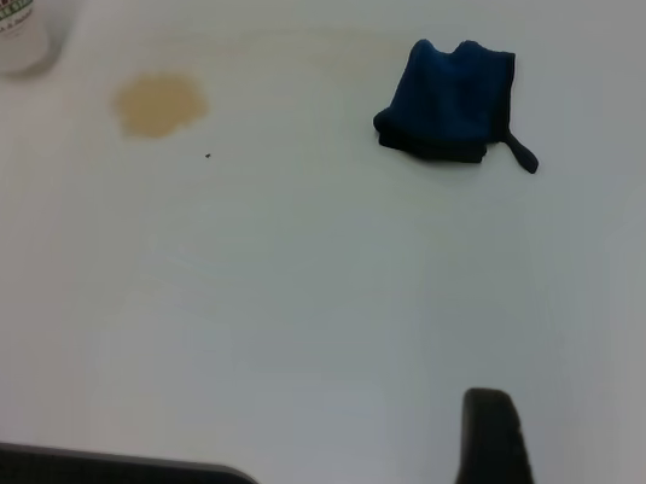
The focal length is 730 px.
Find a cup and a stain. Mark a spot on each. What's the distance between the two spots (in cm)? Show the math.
Cup: at (9, 16), depth ≈ 58.4 cm
Stain: at (161, 101), depth ≈ 62.7 cm
Gap across the image ≈ 12.2 cm
Depth gap = 62.7 - 58.4 = 4.3 cm
Distance = sqrt(gap across the image^2 + depth gap^2) = sqrt(12.2^2 + 4.3^2) = 12.9 cm
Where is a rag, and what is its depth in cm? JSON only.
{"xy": [450, 111], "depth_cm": 60.3}
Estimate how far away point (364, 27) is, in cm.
67.3
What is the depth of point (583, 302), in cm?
52.3
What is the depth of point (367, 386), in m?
0.492
